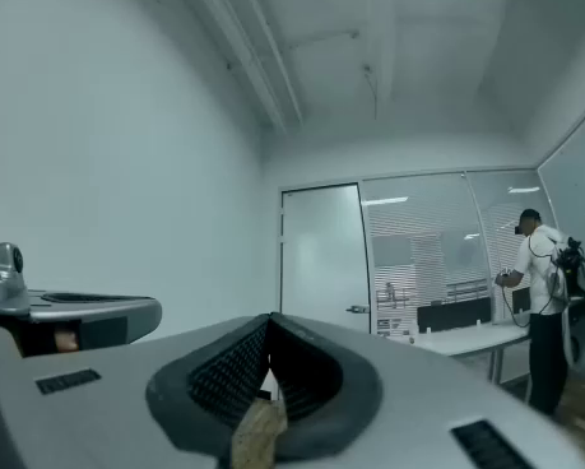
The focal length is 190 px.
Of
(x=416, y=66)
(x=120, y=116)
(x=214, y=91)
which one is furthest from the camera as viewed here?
(x=416, y=66)

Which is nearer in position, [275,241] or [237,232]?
[237,232]

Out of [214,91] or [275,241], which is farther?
[275,241]

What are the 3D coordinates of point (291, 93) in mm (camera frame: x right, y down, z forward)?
(16, -1640, 1919)

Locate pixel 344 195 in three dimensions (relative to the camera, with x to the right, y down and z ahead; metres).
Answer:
(0.572, -0.416, 2.045)

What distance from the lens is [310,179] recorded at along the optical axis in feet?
7.137

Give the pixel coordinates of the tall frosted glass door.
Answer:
[323,252]

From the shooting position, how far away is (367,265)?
1.833m

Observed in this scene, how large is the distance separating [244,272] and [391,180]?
1795 millimetres

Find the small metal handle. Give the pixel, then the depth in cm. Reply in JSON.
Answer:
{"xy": [356, 309], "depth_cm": 177.2}

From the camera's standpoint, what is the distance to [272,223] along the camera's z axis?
2.161 metres

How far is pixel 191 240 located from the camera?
1150 mm

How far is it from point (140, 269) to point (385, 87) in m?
2.905

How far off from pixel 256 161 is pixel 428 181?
1.987m

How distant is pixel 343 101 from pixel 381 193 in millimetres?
1439

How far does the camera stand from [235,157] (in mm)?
1752

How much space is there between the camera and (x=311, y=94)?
2.168m

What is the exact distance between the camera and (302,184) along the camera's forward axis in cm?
218.0

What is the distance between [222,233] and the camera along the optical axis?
4.861 ft
